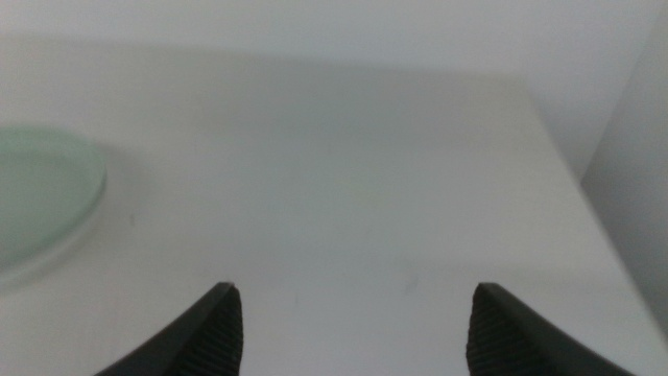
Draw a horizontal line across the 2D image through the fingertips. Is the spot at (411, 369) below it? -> Yes.
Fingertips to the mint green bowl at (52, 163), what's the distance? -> Around 35.1 cm.
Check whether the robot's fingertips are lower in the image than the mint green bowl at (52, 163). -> Yes.
